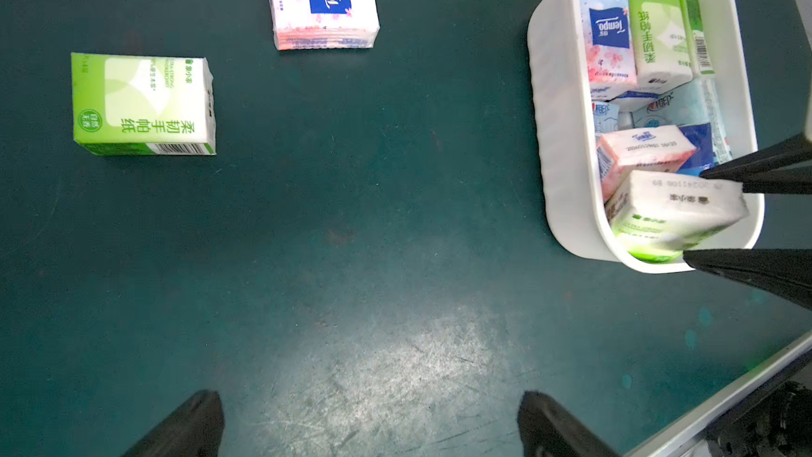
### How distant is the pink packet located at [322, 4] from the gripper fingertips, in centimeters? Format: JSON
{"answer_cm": 23.2}

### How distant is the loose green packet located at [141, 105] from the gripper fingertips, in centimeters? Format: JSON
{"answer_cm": 20.5}

